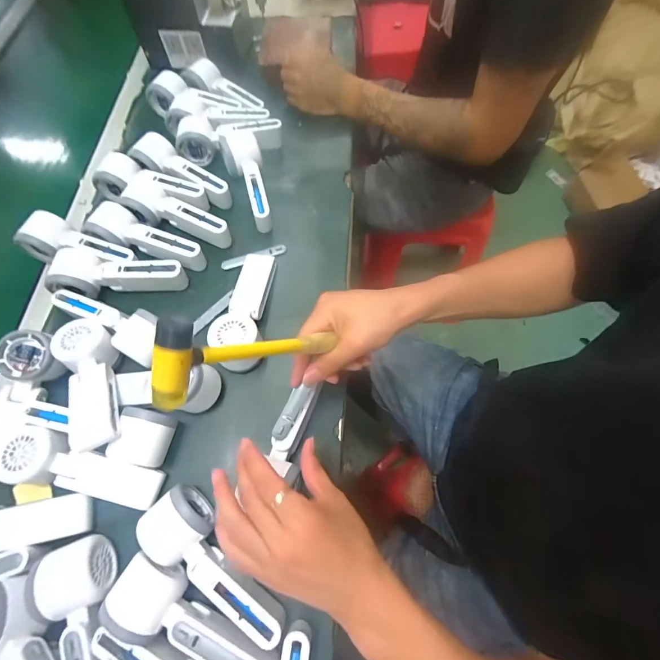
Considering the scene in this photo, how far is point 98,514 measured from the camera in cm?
38.9

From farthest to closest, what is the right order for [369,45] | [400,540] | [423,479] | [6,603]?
[369,45] → [423,479] → [400,540] → [6,603]

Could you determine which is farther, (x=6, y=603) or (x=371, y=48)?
(x=371, y=48)

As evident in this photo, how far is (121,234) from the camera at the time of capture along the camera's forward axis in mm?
489

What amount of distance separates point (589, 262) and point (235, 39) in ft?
2.233

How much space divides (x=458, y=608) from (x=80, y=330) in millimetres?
588

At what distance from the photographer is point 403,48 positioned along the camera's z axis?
1.273 m

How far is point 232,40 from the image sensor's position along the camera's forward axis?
0.632 metres

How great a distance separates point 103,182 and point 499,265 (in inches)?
21.89

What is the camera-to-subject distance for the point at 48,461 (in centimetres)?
37.1

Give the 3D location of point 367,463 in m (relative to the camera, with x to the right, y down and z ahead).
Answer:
(0.111, 0.394, 1.052)

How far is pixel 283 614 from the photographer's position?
0.321m

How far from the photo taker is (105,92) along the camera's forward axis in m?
1.632

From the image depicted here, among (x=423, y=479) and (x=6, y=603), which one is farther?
(x=423, y=479)

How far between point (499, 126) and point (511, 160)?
10.21 inches

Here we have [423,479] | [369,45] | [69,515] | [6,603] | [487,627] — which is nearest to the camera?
[6,603]

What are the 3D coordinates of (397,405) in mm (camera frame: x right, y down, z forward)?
(123, 138, 646)

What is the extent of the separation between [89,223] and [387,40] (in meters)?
1.330

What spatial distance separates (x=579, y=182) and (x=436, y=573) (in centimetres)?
150.6

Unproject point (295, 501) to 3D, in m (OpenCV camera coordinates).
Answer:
(-0.027, 0.136, 0.281)

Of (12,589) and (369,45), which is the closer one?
(12,589)

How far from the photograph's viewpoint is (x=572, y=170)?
4.979 feet

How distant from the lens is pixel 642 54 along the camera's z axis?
1283mm
